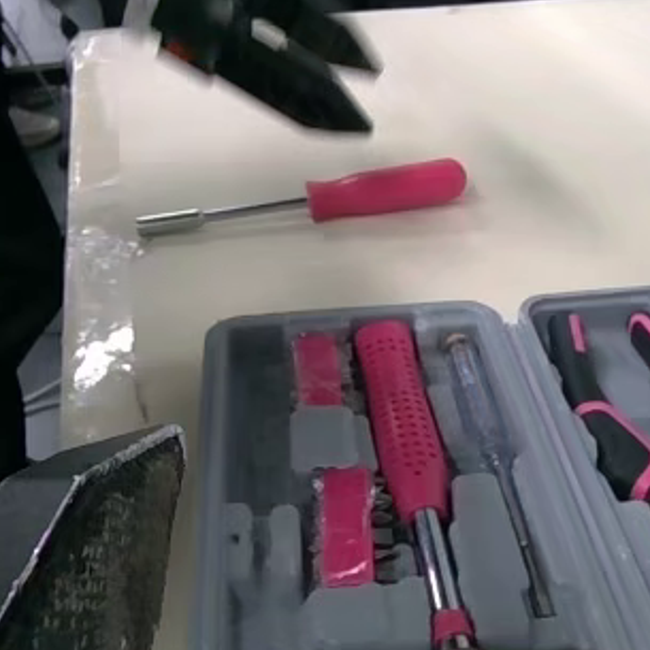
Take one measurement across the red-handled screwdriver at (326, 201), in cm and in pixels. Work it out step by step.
True span ≈ 17.5 cm
Endpoints: (140, 232), (466, 178)
Span in the image = √((466 − 140)² + (232 − 178)²) = 330 px
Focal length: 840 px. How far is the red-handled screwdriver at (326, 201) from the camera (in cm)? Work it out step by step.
Depth = focal length × true span / span in the image = 840 × 17.5 / 330 = 44.5 cm
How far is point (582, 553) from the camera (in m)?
0.254
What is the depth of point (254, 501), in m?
0.280
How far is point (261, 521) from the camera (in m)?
0.274
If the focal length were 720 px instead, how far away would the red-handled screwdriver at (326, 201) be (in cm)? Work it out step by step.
Depth = focal length × true span / span in the image = 720 × 17.5 / 330 = 38.2 cm
